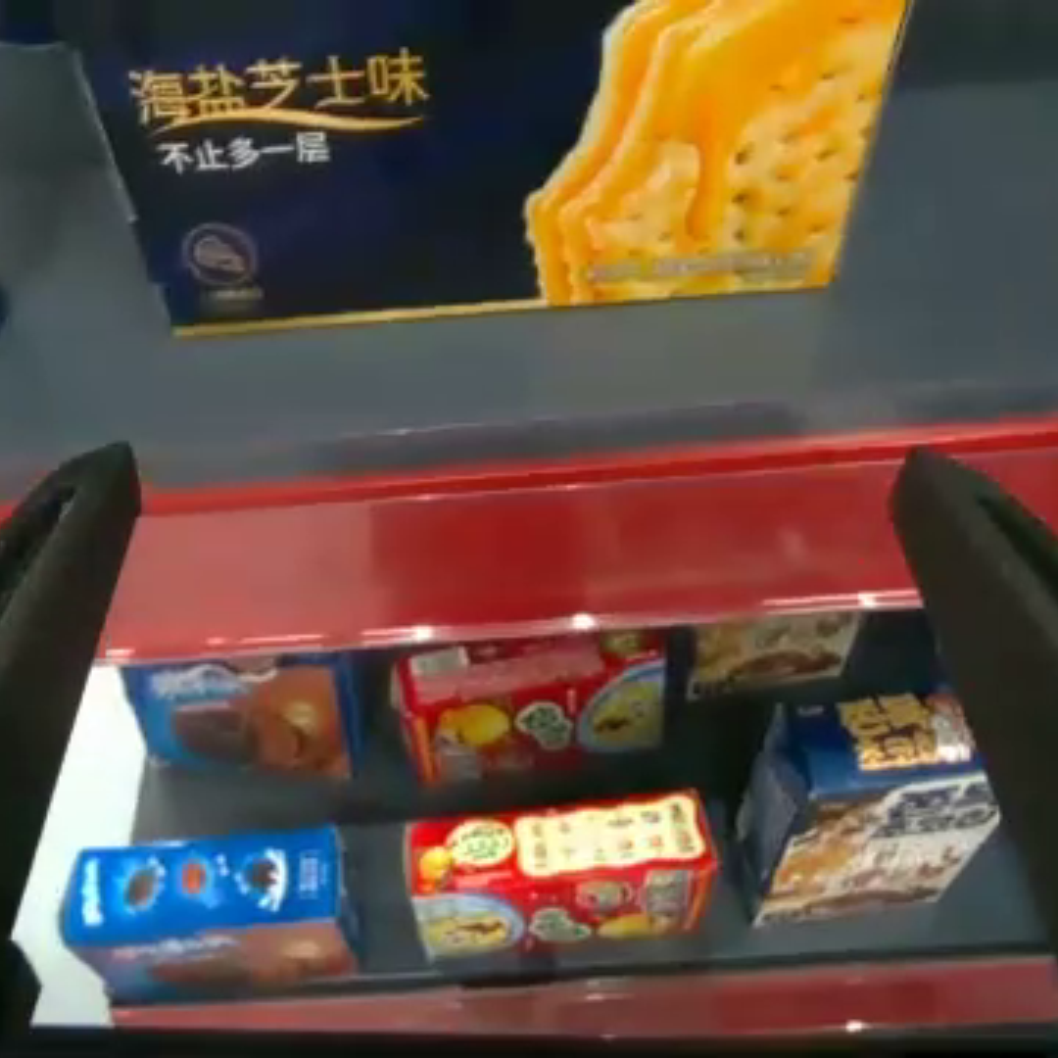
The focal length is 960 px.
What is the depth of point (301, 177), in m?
0.200
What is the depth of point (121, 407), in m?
0.217
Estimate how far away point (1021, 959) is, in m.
0.479
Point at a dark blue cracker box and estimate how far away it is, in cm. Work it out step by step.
Pixel: (204, 915)
Opposite edges: (62, 931), (345, 901)
Size in pixels = sqrt((345 - 62)^2 + (931 - 901)^2) = 285 px
Real size ≈ 13.0 cm
Depth = focal length * real size / size in pixels = 960 * 13.0 / 285 = 43.8 cm
